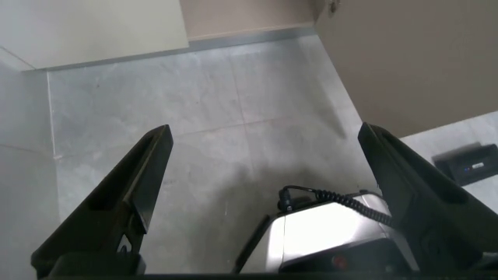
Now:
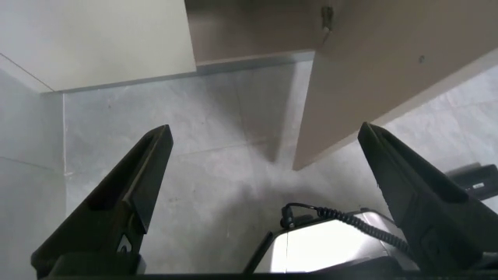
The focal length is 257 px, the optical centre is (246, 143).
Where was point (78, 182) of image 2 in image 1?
[69, 165]
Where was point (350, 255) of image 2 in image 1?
[347, 238]
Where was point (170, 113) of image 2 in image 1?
[163, 92]
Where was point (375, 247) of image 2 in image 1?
[373, 229]
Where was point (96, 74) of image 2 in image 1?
[80, 50]
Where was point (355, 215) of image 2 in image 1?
[355, 198]
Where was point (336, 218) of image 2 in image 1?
[335, 201]
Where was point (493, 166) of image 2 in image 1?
[494, 145]
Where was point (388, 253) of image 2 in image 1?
[386, 234]
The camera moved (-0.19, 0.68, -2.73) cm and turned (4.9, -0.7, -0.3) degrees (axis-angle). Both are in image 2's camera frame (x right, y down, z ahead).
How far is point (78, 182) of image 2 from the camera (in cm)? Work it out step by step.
Match in image 1: (69, 165)
Lens distortion: small
With the camera's turn undone = (69, 165) rotated by (-4.9, 0.7, 0.3) degrees = (72, 186)
Parallax in x = 72 - 78 = -6 px, too small to triangulate
Depth by eye ≈ 76.6 cm
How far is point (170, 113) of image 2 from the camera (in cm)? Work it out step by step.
Match in image 1: (163, 92)
Lens distortion: small
With the camera's turn undone = (163, 92) rotated by (-4.9, 0.7, 0.3) degrees = (168, 114)
Parallax in x = 168 - 170 = -2 px, too small to triangulate
Depth by eye ≈ 85.2 cm
